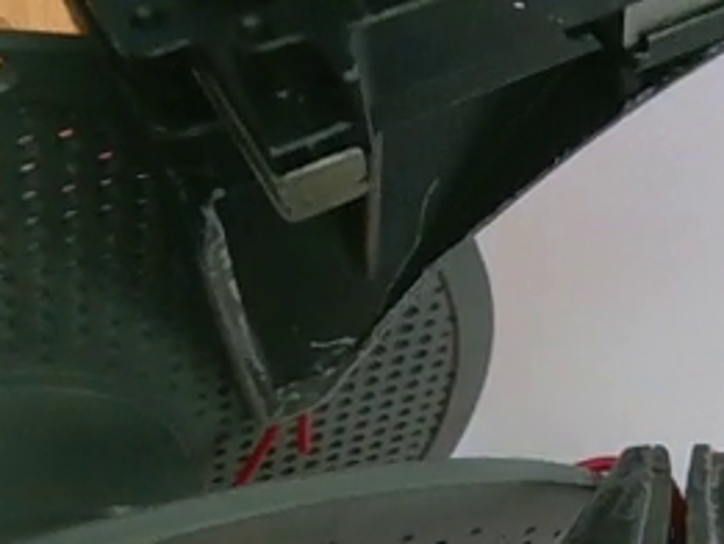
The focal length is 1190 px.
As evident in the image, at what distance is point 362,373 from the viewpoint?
0.694 feet

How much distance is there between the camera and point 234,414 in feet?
0.66

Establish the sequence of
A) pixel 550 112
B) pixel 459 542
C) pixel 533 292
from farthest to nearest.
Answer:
pixel 533 292 > pixel 550 112 > pixel 459 542

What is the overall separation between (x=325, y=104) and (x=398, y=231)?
0.190 feet

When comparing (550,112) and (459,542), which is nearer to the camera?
(459,542)

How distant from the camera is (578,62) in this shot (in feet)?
0.54

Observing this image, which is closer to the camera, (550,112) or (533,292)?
(550,112)

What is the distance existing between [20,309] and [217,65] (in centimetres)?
6.4

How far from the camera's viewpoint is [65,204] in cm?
16.5

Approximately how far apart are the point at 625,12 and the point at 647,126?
0.59 metres

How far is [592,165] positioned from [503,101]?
568 millimetres

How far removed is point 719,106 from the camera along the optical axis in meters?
0.67

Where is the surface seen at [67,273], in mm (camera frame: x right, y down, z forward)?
(-37, 1, 173)

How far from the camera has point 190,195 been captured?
0.15 metres

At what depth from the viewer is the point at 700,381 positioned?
2.111ft

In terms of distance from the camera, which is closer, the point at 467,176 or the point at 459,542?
the point at 459,542

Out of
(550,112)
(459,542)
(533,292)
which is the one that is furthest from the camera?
(533,292)

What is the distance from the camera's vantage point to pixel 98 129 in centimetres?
15.8

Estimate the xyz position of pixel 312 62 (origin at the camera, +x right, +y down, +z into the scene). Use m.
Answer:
(-0.004, -0.020, 0.121)

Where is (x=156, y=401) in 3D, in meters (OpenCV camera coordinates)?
(-0.030, 0.020, 0.195)

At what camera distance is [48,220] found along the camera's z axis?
6.53 inches

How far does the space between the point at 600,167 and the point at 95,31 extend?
23.66 inches
